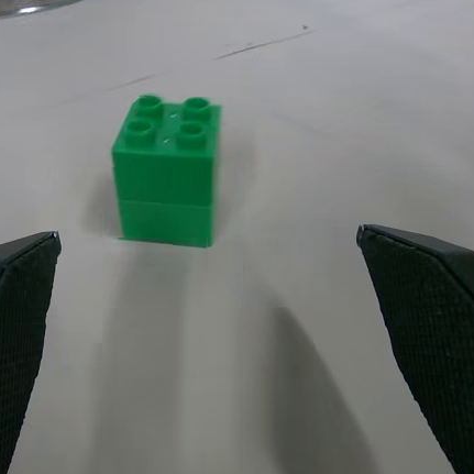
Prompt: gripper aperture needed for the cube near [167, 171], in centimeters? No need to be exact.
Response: 3 centimeters.

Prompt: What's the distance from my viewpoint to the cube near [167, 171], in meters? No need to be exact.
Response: 0.13 meters.

